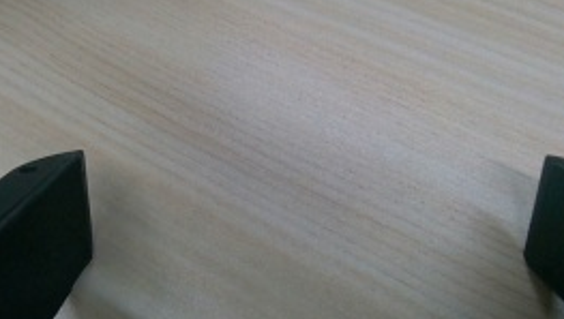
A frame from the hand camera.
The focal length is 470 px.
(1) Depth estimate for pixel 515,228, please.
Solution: It's about 10.6 cm away.
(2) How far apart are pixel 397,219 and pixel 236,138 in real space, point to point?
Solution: Around 4.1 cm, point to point.
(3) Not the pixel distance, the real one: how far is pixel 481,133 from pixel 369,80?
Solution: I'd say 3.0 cm.
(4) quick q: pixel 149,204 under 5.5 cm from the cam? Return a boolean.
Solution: false
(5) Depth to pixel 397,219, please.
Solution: Maybe 10.6 cm.
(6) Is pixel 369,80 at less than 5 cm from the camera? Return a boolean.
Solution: false
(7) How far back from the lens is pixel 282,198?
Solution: Somewhere near 10.6 cm.
